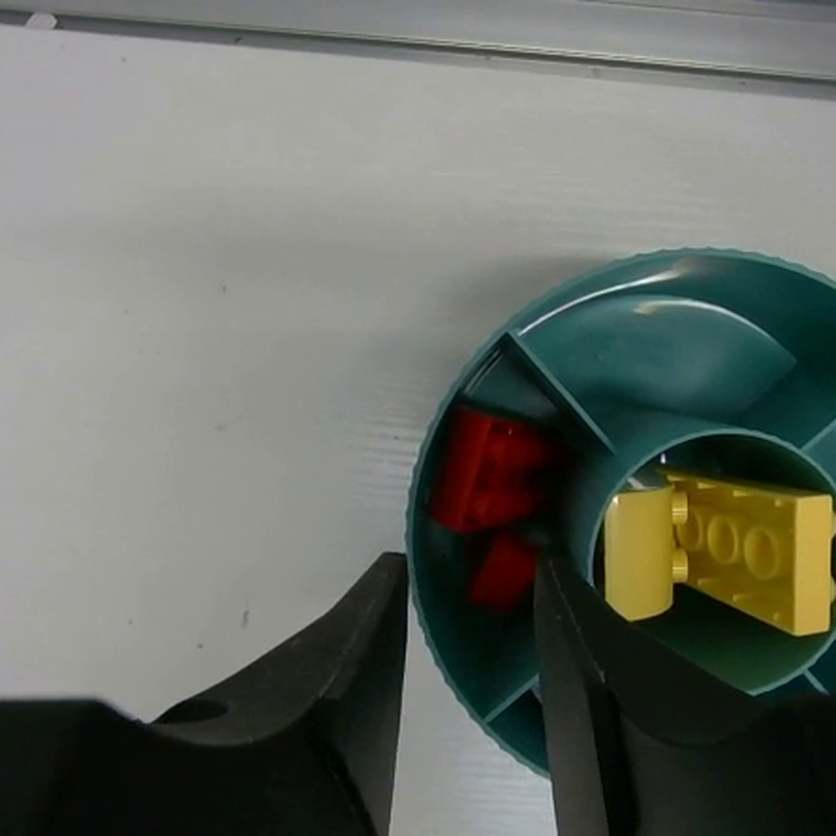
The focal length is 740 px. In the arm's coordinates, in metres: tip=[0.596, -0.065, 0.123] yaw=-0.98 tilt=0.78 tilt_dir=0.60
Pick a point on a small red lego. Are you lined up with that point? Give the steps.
Small red lego: at (504, 577)
Spot straight below the gripper: (473, 527)
Gap right in the picture ≈ 0.009 m
Gap up in the picture ≈ -0.021 m
Picture right, in the arm's axes = (cos(yaw), sin(yaw)) = (cos(-0.98), sin(-0.98)) = (0.557, -0.830)
Picture up, in the arm's axes = (-sin(yaw), cos(yaw)) = (0.830, 0.557)
Move = gap right × picture right + gap up × picture up = 0.009 × (0.557, -0.830) + (-0.021) × (0.830, 0.557) = (-0.012, -0.019) m
New position = tip + move = (0.596, -0.065) + (-0.012, -0.019) = (0.584, -0.084) m
Length of the move = √((-0.012)² + (-0.019)²) = 0.022 m
Lined up (within 0.02 m)? 0.022 ≥ 0.02, so no
